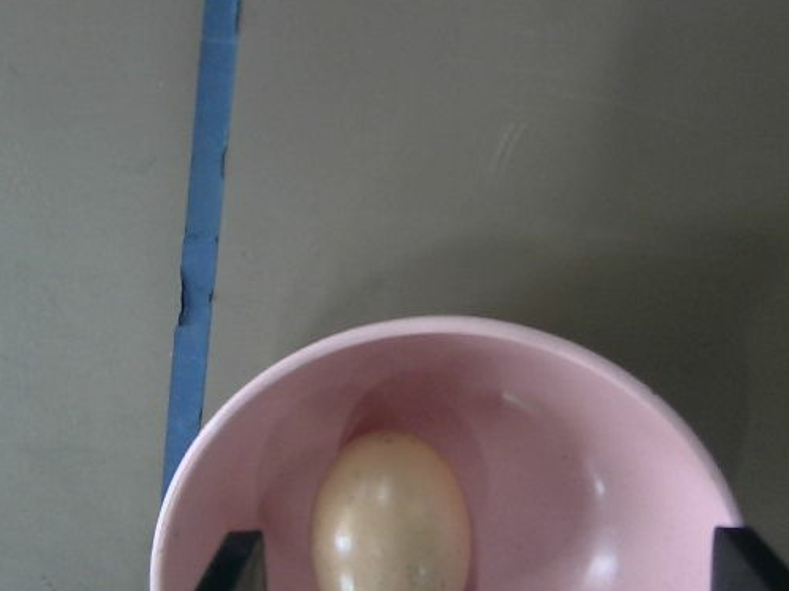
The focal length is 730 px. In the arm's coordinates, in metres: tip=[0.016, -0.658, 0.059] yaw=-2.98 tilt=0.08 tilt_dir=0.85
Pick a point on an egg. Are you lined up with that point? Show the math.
Egg: at (392, 525)
Where the gripper would land: (480, 457)
Gap right in the image ≈ -0.022 m
Gap up in the image ≈ -0.006 m
Image right, in the arm's axes = (cos(yaw), sin(yaw)) = (cos(-2.98), sin(-2.98)) = (-0.987, -0.161)
Image up, in the arm's axes = (-sin(yaw), cos(yaw)) = (0.161, -0.987)
Move = gap right × image right + gap up × image up = -0.022 × (-0.987, -0.161) + (-0.006) × (0.161, -0.987) = (0.021, 0.009) m
Target = tip + move = (0.016, -0.658) + (0.021, 0.009) = (0.037, -0.649) m
Distance to move = √(0.021² + 0.009²) = 0.023 m
Lined up (within 0.02 m)? 0.023 ≥ 0.02, so no
